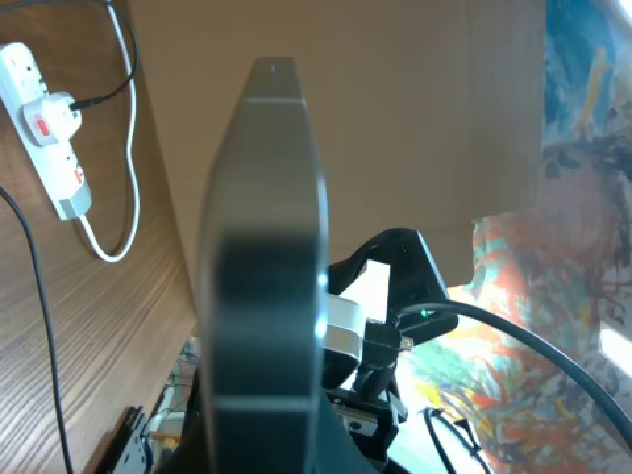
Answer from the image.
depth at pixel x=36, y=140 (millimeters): 448
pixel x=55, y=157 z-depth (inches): 18.5
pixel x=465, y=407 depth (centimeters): 281.0
